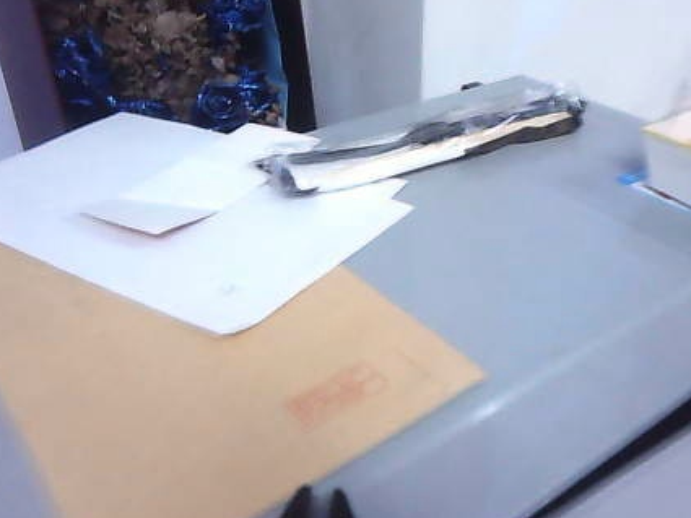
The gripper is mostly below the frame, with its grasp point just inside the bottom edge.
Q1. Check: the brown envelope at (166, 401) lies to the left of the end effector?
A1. Yes.

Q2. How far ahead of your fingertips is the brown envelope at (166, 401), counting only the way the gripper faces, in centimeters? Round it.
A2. The brown envelope at (166, 401) is 13 centimeters ahead.

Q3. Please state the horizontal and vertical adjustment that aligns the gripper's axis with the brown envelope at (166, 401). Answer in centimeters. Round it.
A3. The gripper should go 7 centimeters left and 11 centimeters down.

